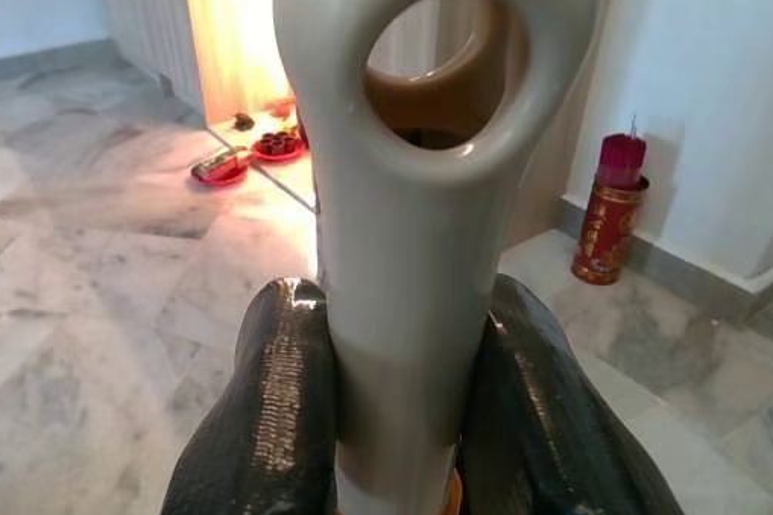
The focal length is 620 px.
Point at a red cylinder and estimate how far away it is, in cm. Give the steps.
Position in the image: (606, 231)
Edge pixels: (584, 220), (631, 234)
Size in pixels = √((631 − 584)² + (234 − 220)²) = 49 px
True size ≈ 9.1 cm
Depth = focal length × true size ÷ size in pixels = 620 × 9.1 ÷ 49 = 115.1 cm
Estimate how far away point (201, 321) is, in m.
1.20
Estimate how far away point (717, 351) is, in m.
1.12
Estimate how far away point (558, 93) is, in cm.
6.1
